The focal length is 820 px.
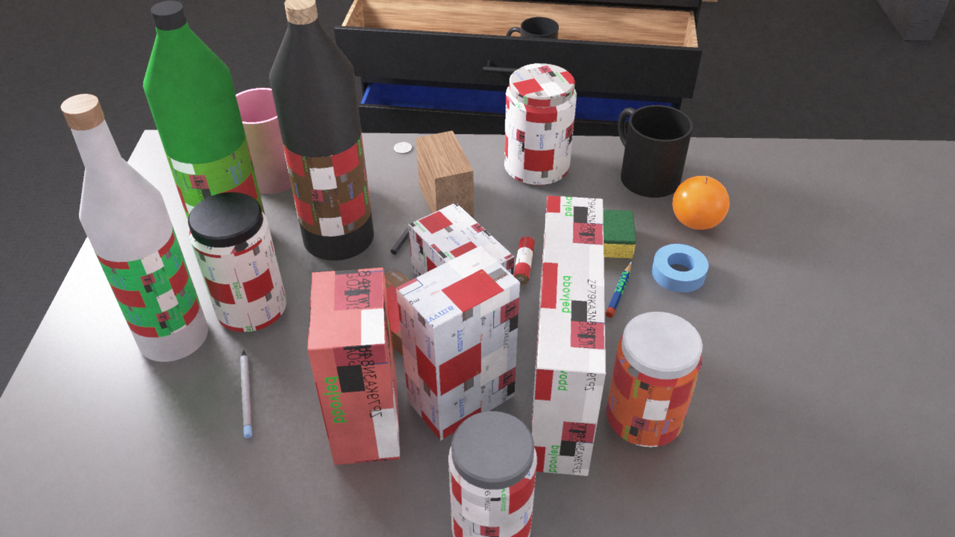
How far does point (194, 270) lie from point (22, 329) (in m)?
1.015

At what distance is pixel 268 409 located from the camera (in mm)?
838

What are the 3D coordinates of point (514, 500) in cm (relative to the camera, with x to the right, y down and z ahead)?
(2.9, 18.4, 64.7)

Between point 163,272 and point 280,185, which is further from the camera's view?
point 280,185

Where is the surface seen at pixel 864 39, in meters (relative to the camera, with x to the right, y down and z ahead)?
(1.238, -0.732, 2.621)

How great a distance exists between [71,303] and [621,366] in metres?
0.631

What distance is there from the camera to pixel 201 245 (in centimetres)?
82.5

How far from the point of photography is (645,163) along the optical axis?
1.041 m

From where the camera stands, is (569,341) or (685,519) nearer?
(569,341)

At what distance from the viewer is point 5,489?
773 millimetres

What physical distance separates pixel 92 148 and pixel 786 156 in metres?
0.874

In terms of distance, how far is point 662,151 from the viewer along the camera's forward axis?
3.355ft

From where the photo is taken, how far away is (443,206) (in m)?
1.017

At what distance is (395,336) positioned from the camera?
87.4cm

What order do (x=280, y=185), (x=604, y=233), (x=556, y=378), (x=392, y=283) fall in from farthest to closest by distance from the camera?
(x=280, y=185) > (x=604, y=233) > (x=392, y=283) > (x=556, y=378)

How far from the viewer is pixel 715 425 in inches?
32.36

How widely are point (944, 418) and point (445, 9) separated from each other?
1389 millimetres

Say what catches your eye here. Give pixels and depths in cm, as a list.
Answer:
- box (569, 336): 69.8 cm
- jar (237, 261): 83.1 cm
